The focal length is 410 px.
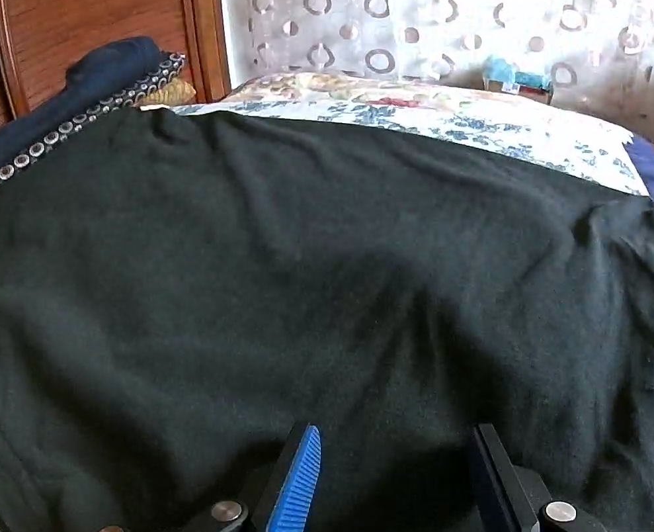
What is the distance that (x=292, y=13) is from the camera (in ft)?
6.59

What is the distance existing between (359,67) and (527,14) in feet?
2.94

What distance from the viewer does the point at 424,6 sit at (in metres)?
1.79

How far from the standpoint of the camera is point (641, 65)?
1.54 m

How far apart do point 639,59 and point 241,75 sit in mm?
2125

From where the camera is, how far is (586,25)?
5.088 feet

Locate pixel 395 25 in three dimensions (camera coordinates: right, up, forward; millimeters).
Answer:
(288, 1223, 1904)

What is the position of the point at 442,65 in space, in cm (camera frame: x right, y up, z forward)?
(53.7, 103.7, 196.8)

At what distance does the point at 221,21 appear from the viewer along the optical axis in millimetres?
2116

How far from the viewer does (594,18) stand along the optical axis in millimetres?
1506

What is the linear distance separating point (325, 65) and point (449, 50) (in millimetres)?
648

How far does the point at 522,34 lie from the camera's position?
1.73 metres

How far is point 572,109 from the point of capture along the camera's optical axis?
1.84 meters

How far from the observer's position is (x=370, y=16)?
6.258 feet

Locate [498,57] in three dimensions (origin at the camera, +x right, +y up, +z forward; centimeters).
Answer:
(79.2, 107.4, 184.8)

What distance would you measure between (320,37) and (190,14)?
3.470ft
